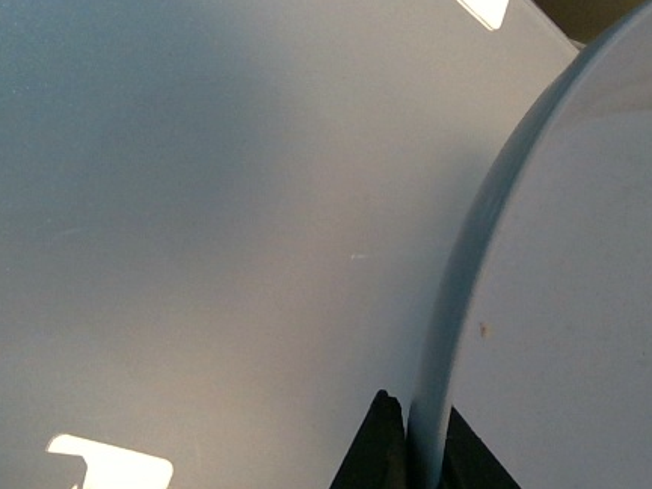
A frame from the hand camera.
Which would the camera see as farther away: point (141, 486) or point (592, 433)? point (141, 486)
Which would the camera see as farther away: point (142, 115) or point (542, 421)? point (142, 115)
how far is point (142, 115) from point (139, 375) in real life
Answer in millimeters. about 150 millimeters
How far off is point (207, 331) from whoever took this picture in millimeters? about 366 millimeters
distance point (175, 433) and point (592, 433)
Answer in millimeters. about 271 millimeters
